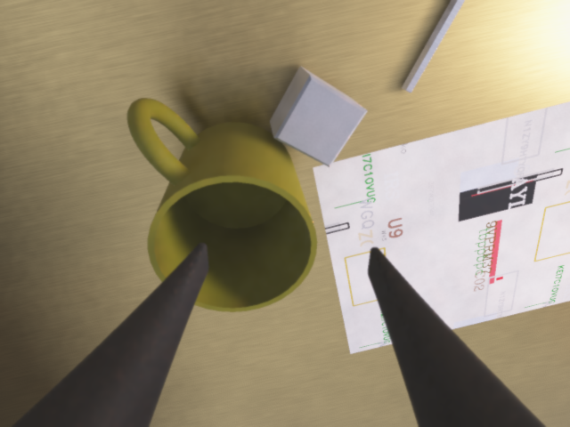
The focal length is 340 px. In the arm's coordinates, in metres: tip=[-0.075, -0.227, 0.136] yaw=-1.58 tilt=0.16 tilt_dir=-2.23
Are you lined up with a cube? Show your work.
Cube: at (315, 117)
Going straight down, the gripper lands at: (270, 162)
Offset right in the image ≈ 0.023 m
Offset up in the image ≈ 0.038 m
Image right, in the arm's axes = (cos(yaw), sin(yaw)) = (cos(-1.58), sin(-1.58)) = (-0.009, -1.000)
Image up, in the arm's axes = (-sin(yaw), cos(yaw)) = (1.000, -0.009)
Move = offset right × image right + offset up × image up = 0.023 × (-0.009, -1.000) + 0.038 × (1.000, -0.009) = (0.038, -0.023) m
New position = tip + move = (-0.075, -0.227) + (0.038, -0.023) = (-0.037, -0.250) m
Distance to move = √(0.038² + (-0.023)²) = 0.044 m
Lined up (within 0.02 m)? 0.044 ≥ 0.02, so no
